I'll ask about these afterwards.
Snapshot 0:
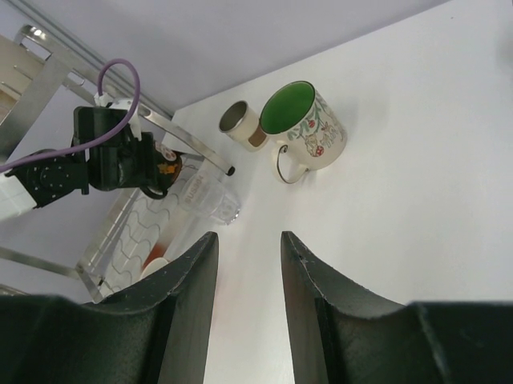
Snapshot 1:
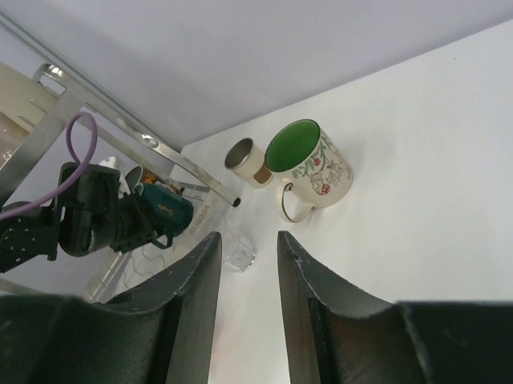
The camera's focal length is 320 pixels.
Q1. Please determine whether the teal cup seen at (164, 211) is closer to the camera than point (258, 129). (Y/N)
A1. Y

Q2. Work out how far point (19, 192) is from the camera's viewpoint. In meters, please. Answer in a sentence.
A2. Relative to the camera, point (19, 192) sits at a depth of 0.75 m.

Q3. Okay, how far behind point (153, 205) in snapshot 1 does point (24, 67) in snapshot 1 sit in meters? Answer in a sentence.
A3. The difference in camera distance, point (24, 67) in snapshot 1 minus point (153, 205) in snapshot 1, is 0.23 m.

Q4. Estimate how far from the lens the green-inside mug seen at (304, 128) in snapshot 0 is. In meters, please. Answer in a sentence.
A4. Seen from the camera, the green-inside mug seen at (304, 128) in snapshot 0 lies at a depth of 0.45 m.

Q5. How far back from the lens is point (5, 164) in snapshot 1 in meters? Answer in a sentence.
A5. Point (5, 164) in snapshot 1 sits 0.43 m from the camera.

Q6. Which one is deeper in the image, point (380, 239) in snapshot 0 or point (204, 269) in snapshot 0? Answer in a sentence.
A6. As for point (204, 269) in snapshot 0 and point (380, 239) in snapshot 0, the farther away is point (380, 239) in snapshot 0.

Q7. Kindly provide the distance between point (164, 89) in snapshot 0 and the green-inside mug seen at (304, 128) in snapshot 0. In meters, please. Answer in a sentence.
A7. The actual distance between point (164, 89) in snapshot 0 and the green-inside mug seen at (304, 128) in snapshot 0 is close to 0.65 m.

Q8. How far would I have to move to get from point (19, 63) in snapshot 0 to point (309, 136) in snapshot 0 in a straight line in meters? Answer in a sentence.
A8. As the crow flies, point (19, 63) in snapshot 0 to point (309, 136) in snapshot 0 is 0.45 m.

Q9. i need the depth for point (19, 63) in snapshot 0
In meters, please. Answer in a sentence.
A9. From where the picture was taken, point (19, 63) in snapshot 0 is about 0.47 m away.

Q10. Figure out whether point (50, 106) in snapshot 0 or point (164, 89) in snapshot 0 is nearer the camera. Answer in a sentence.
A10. Between point (50, 106) in snapshot 0 and point (164, 89) in snapshot 0, the nearer to the camera turns out to be point (50, 106) in snapshot 0.

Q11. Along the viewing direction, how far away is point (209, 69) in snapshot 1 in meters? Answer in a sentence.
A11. The distance between the camera and point (209, 69) in snapshot 1 comes out to 0.75 m.

